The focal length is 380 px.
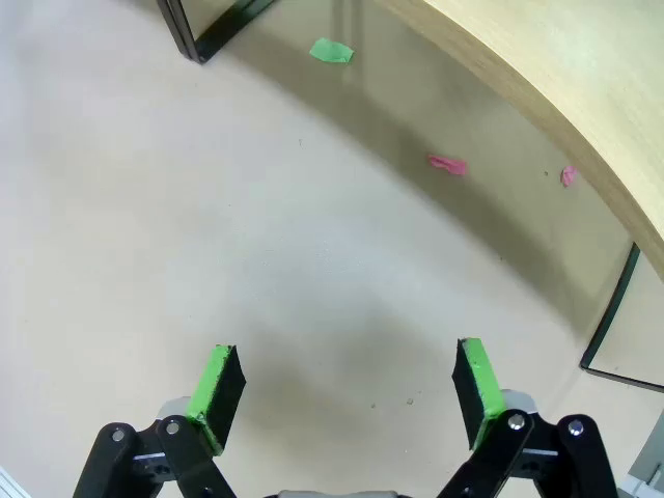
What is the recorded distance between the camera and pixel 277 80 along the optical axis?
241mm

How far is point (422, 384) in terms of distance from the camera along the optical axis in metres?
0.237

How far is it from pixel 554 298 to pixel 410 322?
119mm

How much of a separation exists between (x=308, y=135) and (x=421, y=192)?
8.5 cm

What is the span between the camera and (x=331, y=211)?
9.39 inches

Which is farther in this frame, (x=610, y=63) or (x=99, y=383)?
(x=99, y=383)

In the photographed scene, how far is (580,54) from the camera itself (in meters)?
0.086

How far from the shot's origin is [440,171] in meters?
0.247

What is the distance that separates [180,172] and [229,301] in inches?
3.62

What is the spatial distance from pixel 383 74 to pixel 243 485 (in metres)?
0.309

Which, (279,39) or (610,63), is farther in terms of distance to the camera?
(279,39)

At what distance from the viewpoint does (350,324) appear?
23.5cm

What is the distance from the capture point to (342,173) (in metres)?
0.241

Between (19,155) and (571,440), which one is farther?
(19,155)

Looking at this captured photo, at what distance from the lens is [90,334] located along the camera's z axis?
219mm

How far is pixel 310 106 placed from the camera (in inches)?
9.51

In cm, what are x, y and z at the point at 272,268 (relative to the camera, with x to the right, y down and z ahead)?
(-3.7, 0.7, 23.3)

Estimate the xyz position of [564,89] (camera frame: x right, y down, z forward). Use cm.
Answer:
(6.7, -4.8, 8.6)

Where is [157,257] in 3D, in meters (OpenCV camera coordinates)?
(-0.114, 0.001, 0.227)

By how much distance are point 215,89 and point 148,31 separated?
89 mm

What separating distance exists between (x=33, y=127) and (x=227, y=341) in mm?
238
